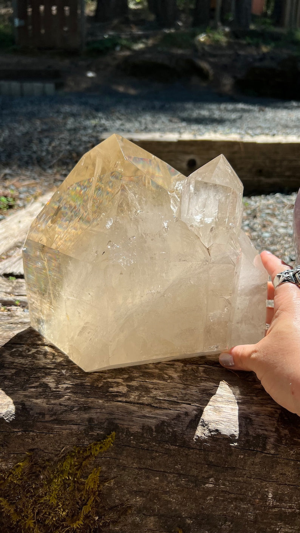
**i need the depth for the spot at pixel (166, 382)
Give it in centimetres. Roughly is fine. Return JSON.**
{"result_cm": 51}

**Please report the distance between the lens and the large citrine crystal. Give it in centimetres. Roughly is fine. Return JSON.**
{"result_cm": 48}

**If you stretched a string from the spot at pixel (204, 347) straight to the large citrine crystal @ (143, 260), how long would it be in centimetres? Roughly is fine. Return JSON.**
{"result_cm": 9}

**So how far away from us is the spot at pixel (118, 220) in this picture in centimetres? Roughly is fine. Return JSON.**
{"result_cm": 48}

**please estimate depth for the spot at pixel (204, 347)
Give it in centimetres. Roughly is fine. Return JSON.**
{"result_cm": 52}

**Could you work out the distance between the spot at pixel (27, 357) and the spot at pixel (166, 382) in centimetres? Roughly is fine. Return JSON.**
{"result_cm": 11}

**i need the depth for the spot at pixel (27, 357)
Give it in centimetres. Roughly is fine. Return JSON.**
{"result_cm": 52}

